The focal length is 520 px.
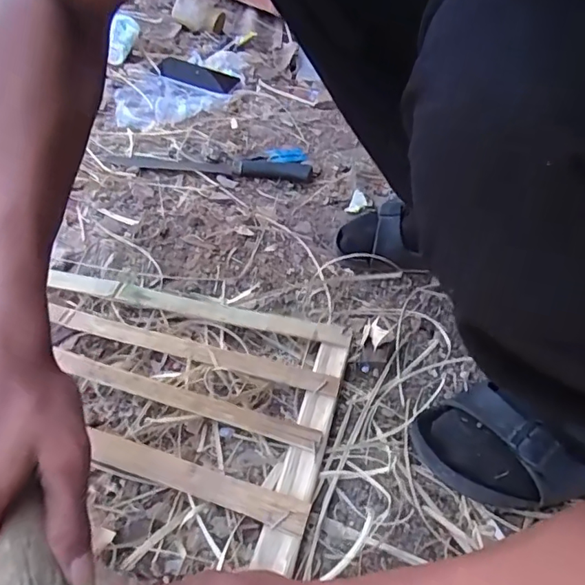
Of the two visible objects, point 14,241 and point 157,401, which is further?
point 157,401

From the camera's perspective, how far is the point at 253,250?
24.66 inches

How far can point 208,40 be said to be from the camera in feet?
3.74

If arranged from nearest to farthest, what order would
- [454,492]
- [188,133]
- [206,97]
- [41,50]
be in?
[41,50]
[454,492]
[188,133]
[206,97]

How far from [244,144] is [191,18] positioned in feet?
1.59

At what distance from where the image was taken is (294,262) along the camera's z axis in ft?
2.02

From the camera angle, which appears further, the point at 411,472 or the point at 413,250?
the point at 413,250

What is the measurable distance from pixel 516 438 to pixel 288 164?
52.8 centimetres

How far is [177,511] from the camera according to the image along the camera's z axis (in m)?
0.38

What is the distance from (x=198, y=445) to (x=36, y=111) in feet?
0.90

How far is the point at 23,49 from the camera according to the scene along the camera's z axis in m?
0.30

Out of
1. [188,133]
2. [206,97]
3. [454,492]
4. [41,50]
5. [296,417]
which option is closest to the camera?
[41,50]

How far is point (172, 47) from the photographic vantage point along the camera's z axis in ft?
3.54

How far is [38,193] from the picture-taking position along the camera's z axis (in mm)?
290

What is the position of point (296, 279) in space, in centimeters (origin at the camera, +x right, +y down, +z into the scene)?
(0.5, -1.5, 59.1)

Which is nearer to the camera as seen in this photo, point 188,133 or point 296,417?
point 296,417

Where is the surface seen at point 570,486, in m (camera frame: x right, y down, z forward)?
(0.207, 0.145, 0.387)

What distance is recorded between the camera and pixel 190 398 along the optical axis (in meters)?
0.44

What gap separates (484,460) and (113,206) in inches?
20.50

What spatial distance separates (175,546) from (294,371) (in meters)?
0.17

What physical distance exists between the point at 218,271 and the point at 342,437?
0.802ft

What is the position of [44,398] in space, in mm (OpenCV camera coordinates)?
(-123, 53, 256)

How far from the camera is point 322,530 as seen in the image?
14.96 inches
